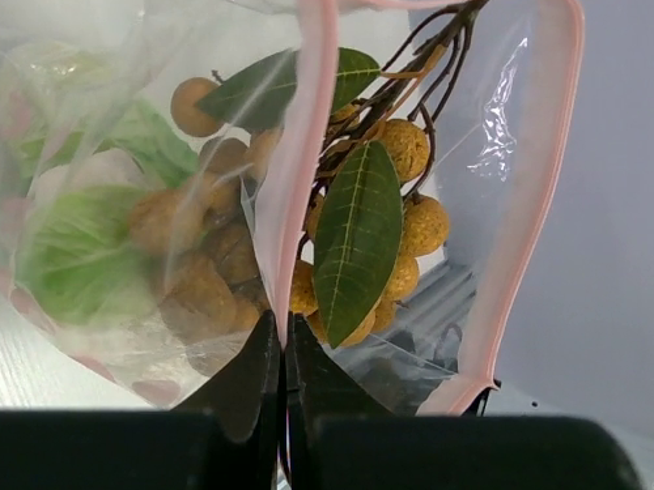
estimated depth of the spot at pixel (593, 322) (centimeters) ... 74.7
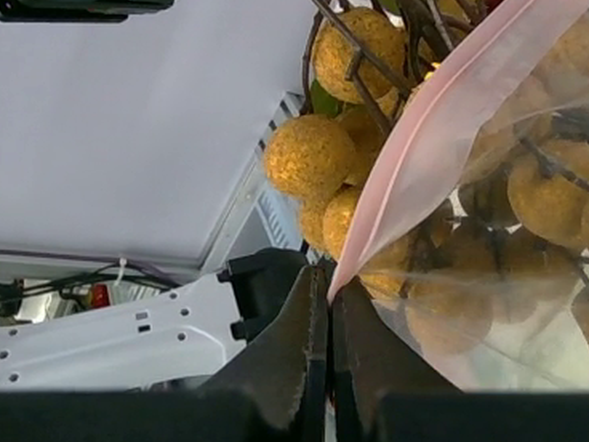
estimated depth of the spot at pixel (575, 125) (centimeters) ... 15.6
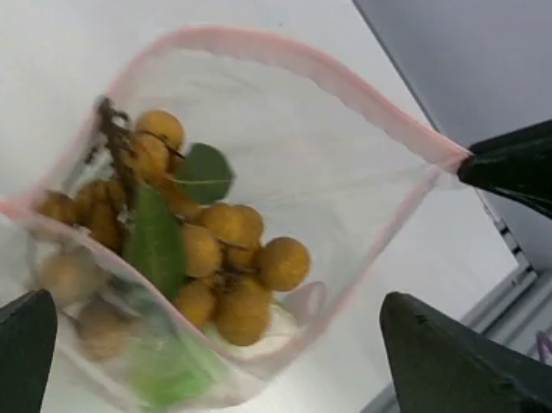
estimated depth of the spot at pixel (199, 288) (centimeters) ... 27.0
